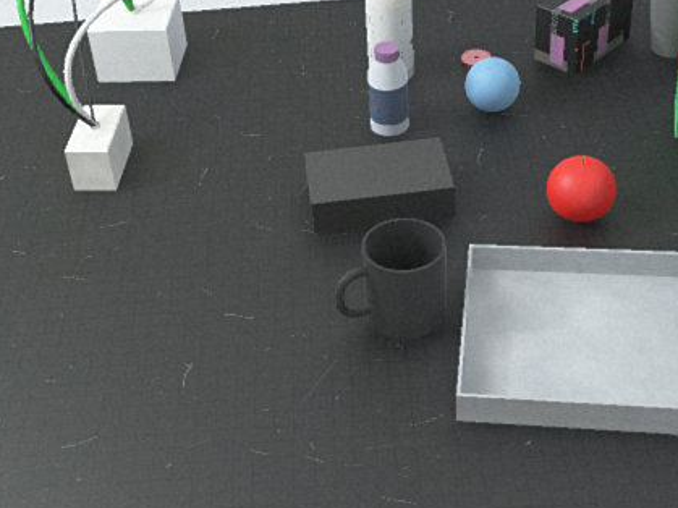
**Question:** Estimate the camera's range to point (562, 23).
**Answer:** About 1.56 meters

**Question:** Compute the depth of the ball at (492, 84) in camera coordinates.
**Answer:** About 1.50 meters

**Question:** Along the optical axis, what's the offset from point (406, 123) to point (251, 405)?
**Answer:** About -0.33 meters

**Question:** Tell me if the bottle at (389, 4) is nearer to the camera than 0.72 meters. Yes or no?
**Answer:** No

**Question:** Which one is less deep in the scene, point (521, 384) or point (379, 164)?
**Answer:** Point (521, 384)

